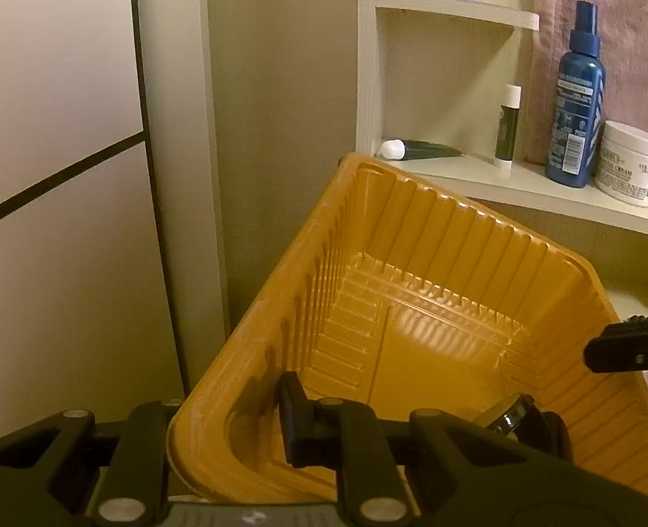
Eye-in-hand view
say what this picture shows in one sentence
A gripper's-eye view of a tilted orange plastic tray with a dark round object in it, in front of a white shelf holding a few toiletries.

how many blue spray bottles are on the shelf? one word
One

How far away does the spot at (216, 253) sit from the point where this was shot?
Roughly 47.7 centimeters.

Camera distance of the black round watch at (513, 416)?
Roughly 17.8 centimeters.

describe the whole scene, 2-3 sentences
Black gripper parts run along the bottom edge, in front of a ribbed orange plastic tray with a dark, round, shiny-rimmed item in it. Behind it is a white shelf with a blue spray bottle, a white jar, a small white-capped stick and a dark tube lying on its side. Pale panels with dark seams fill the left side.

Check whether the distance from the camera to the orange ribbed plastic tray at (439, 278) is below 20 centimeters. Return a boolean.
False

